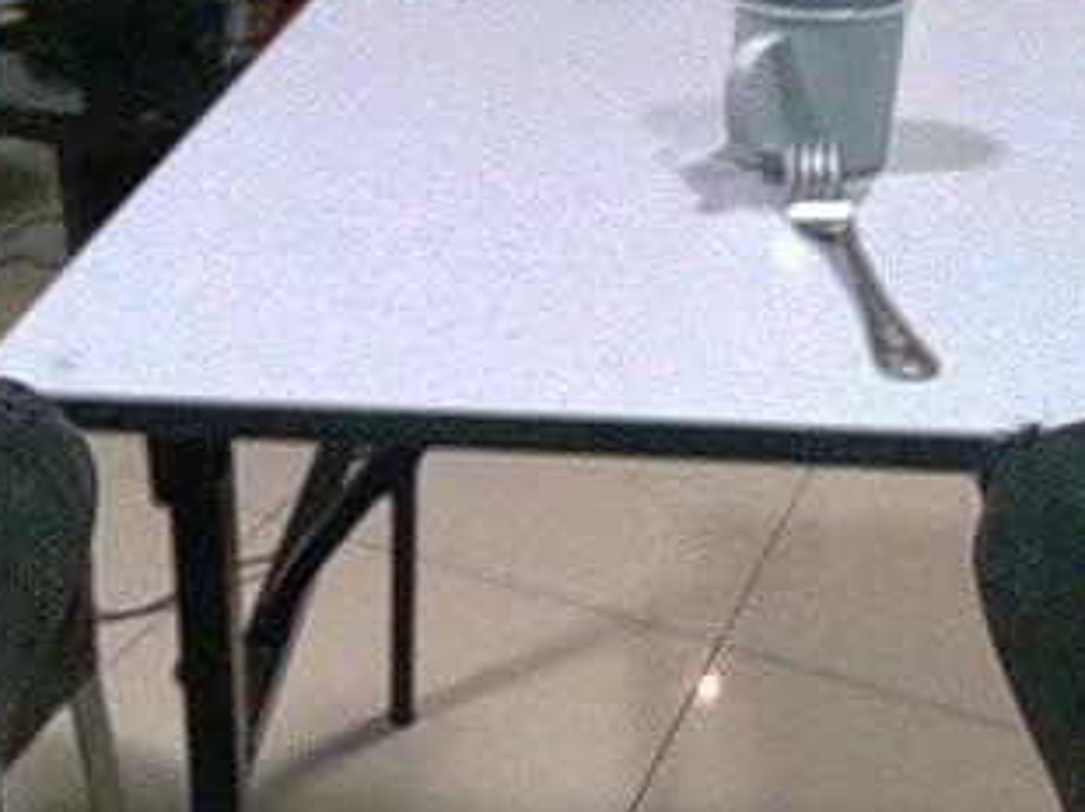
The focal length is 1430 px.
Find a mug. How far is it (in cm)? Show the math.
Pixel: (813, 40)
Endpoints: (730, 67), (894, 79)
Span in pixels = √((894 − 730)² + (79 − 67)²) = 164 px
Real span ≈ 7.0 cm
Distance from the camera = focal length × real span ÷ span in pixels = 1430 × 7.0 ÷ 164 = 61.0 cm
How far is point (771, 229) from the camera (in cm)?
58.2
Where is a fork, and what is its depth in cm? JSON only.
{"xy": [824, 215], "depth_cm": 57.8}
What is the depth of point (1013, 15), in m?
0.86
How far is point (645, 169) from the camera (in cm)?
64.9
